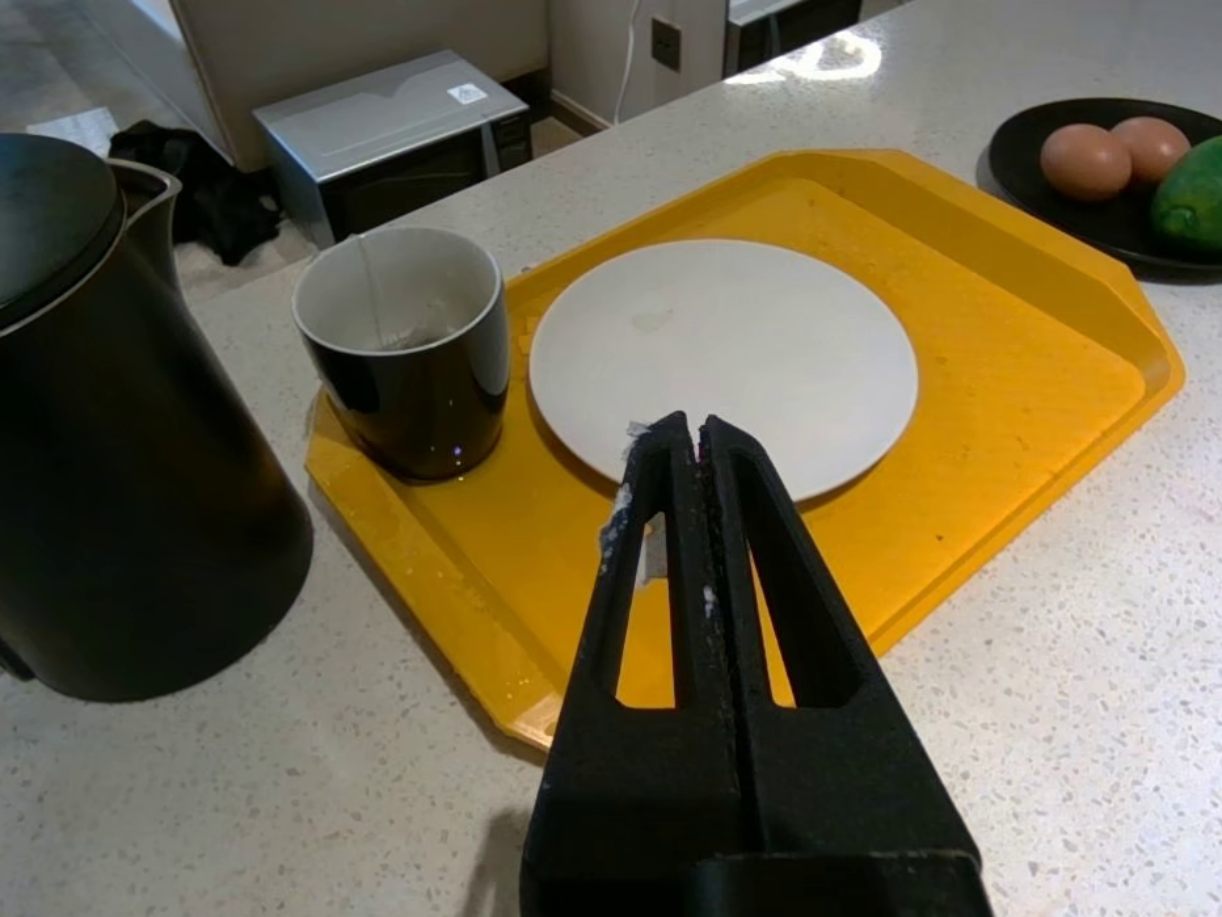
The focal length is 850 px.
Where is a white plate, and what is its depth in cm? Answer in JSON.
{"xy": [711, 326], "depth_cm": 49.0}
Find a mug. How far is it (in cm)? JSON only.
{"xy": [401, 319], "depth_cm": 42.5}
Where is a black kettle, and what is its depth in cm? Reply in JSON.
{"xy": [17, 428], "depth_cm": 25.1}
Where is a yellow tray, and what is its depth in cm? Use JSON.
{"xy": [1049, 362], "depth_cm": 48.3}
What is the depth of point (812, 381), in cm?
45.8
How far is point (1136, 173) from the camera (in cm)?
55.8
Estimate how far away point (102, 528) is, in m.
0.288
